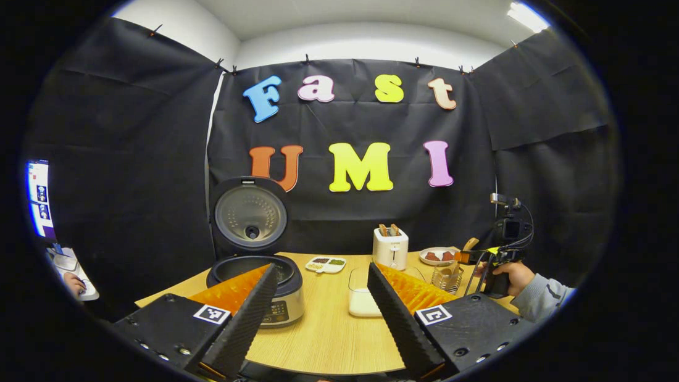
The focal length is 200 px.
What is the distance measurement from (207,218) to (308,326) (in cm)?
94.1

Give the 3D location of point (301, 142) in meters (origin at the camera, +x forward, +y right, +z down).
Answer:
(0.989, -0.198, -0.289)

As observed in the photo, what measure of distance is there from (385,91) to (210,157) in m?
1.115

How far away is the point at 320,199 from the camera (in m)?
0.979

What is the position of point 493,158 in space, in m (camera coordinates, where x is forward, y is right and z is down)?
(0.888, 0.917, -0.198)

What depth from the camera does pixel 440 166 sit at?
0.954 metres

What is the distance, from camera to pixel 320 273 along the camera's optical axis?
671 millimetres

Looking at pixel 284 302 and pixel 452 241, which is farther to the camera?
pixel 452 241

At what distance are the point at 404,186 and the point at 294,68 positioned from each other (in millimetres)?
1050

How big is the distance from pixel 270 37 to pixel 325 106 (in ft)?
4.166

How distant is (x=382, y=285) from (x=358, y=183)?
0.875m

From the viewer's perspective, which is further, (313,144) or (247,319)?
(313,144)

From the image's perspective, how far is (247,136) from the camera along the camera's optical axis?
3.239ft

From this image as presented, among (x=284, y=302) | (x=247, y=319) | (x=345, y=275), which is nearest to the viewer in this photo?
(x=247, y=319)

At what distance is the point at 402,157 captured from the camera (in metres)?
0.976

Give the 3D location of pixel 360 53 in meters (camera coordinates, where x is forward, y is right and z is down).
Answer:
(1.063, 0.166, -1.096)

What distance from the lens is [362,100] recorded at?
0.980m

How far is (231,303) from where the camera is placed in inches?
3.13

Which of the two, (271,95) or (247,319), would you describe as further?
(271,95)

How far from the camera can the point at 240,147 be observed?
981 millimetres

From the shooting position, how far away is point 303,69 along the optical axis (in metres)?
0.999

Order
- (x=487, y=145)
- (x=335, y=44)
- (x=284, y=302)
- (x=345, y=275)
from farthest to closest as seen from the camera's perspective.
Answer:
(x=335, y=44) > (x=487, y=145) > (x=345, y=275) > (x=284, y=302)

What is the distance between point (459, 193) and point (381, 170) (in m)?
0.474
